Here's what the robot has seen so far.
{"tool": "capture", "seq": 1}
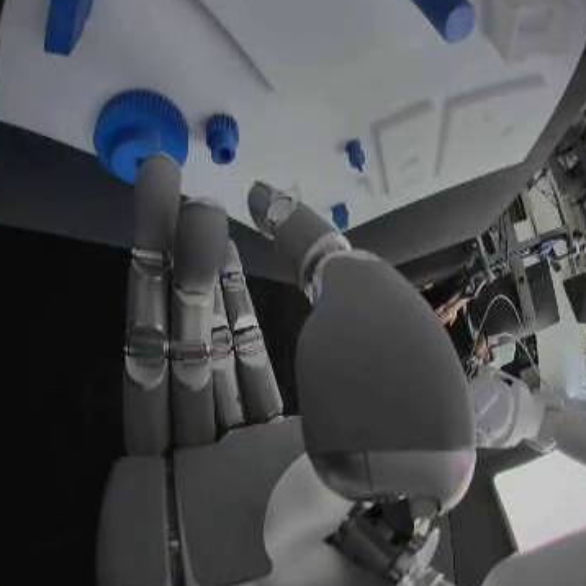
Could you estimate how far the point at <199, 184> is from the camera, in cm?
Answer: 16.4 centimetres
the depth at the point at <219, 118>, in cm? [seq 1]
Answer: 11.4 centimetres
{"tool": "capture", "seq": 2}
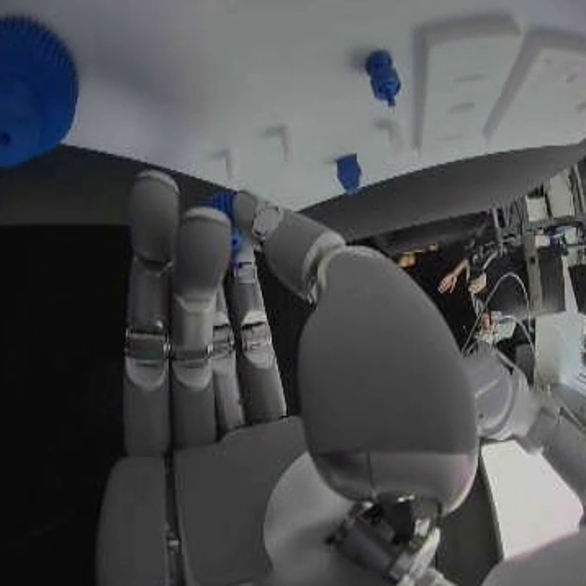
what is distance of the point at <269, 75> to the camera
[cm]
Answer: 8.2 centimetres
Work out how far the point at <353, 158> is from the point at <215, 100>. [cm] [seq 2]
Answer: 11.8 centimetres
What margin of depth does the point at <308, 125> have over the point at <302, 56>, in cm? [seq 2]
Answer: 4.9 centimetres
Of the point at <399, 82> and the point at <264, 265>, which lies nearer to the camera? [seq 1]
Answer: the point at <399, 82>
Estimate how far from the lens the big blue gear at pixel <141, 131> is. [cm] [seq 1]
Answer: 9.0 centimetres
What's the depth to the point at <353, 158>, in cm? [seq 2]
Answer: 16.6 centimetres
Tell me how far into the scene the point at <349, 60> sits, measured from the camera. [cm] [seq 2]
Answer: 7.8 centimetres
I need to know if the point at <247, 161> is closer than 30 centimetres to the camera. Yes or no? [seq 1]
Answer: yes
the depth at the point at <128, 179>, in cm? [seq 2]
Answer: 13.2 centimetres
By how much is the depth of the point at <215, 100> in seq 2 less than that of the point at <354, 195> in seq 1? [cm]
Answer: 15.3 centimetres
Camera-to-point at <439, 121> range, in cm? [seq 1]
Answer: 14.2 centimetres
